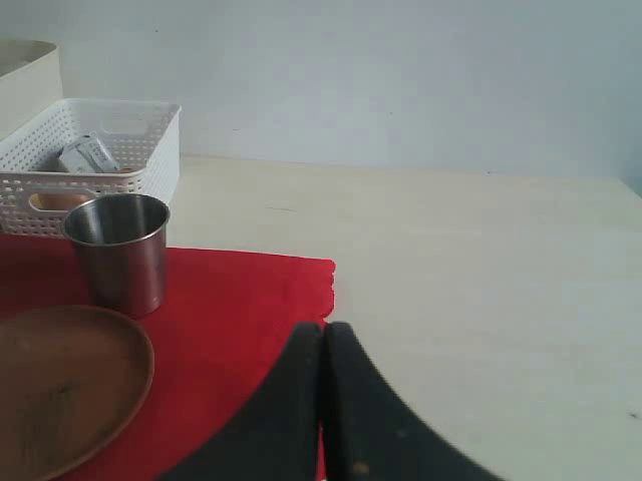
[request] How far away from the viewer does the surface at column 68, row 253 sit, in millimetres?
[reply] 451 millimetres
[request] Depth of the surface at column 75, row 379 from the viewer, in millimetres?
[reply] 337 millimetres
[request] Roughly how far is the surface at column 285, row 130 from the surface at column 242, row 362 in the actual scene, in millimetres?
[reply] 392 millimetres
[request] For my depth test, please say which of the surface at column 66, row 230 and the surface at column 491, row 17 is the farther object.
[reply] the surface at column 491, row 17
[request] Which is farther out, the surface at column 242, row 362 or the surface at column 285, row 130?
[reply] the surface at column 285, row 130
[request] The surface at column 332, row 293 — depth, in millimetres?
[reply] 432 millimetres
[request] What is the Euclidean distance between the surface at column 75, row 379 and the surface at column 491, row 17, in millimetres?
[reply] 561 millimetres
